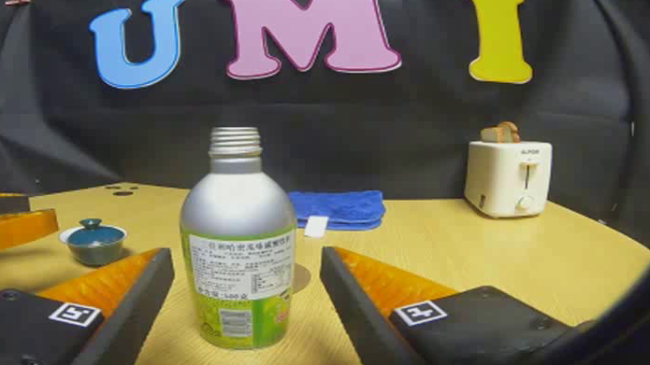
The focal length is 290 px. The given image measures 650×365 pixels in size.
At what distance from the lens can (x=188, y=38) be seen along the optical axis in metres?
0.497

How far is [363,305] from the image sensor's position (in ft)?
0.321

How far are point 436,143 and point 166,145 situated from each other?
63.7 cm

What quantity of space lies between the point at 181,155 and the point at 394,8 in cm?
63.1

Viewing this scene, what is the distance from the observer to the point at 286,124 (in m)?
0.578

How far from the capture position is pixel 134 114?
0.570m

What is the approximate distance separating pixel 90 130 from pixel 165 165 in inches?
11.26

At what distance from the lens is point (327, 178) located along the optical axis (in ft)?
2.059

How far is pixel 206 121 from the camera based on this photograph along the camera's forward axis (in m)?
0.575

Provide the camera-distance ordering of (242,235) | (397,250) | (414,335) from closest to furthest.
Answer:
(414,335) < (242,235) < (397,250)

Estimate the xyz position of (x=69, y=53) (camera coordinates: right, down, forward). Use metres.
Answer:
(-0.673, -0.405, 0.446)

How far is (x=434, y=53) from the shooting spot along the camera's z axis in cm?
51.9

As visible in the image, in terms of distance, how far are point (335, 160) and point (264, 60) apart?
0.280 m

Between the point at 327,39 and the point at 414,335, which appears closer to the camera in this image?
the point at 414,335

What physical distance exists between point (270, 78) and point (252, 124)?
119 mm

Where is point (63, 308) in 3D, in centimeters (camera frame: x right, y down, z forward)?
(-8.0, 5.4, 5.2)

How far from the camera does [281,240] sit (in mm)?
154

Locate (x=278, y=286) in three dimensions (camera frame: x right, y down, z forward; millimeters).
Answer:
(-24, 72, 160)

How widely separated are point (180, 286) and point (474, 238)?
0.418 m

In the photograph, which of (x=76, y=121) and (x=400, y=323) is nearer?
(x=400, y=323)

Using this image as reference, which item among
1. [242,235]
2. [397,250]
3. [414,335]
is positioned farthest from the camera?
[397,250]

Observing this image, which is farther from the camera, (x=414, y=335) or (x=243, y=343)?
(x=243, y=343)

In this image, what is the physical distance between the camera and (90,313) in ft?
0.186
